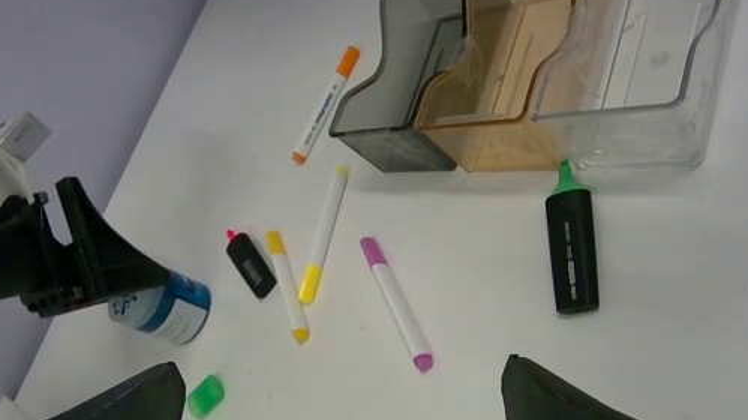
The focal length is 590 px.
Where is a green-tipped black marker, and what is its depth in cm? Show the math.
Pixel: (571, 200)
Endpoints: (548, 239), (595, 235)
Size in pixels = sqrt((595 - 548)^2 + (239 - 235)^2) = 47 px
Actual size: about 2.6 cm
Distance from the camera = focal length * actual size / size in pixels = 590 * 2.6 / 47 = 32.6 cm
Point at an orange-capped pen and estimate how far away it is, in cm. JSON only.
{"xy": [351, 57], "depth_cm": 55.6}
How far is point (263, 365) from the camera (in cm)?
49.3
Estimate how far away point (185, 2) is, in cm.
84.1
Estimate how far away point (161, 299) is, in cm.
53.3
